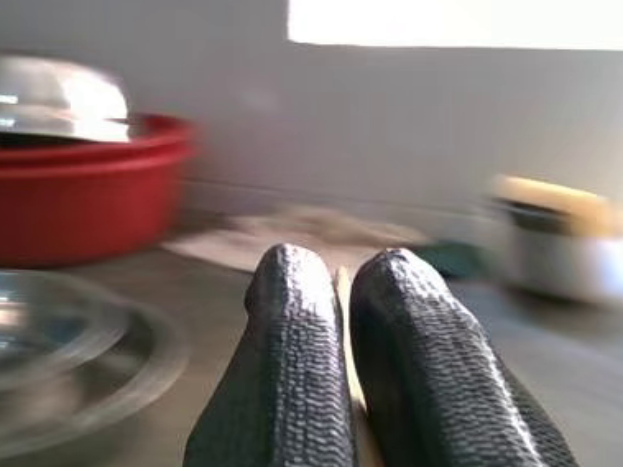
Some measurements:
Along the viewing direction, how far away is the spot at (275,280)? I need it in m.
0.085
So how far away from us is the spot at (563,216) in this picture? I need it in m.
0.494
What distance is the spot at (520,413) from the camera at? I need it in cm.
6.3
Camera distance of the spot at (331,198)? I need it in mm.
729
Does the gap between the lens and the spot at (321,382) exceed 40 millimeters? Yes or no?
Yes.
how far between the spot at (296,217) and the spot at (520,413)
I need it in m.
0.657
